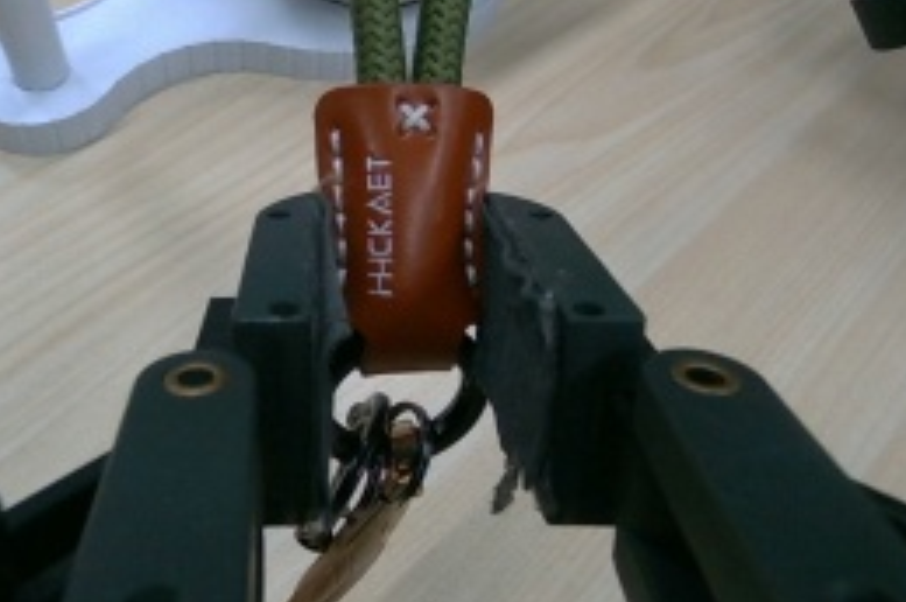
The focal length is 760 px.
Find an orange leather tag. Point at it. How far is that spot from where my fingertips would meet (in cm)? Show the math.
Where the fingertips would meet: pixel (407, 253), depth ≈ 11.4 cm
Orange leather tag: pixel (400, 131), depth ≈ 8.7 cm
Ahead = object depth − fingertip depth = 8.7 − 11.4 = -2.7 cm
Right of the fingertips ≈ -0.3 cm
Down from the fingertips ≈ -1.6 cm
Total distance = √(ahead² + right² + down²) = √((-2.7)² + (-0.3)² + (-1.6)²) = 3.2 cm
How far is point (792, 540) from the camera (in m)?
0.050
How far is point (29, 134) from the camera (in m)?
0.262
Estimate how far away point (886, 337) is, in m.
0.249
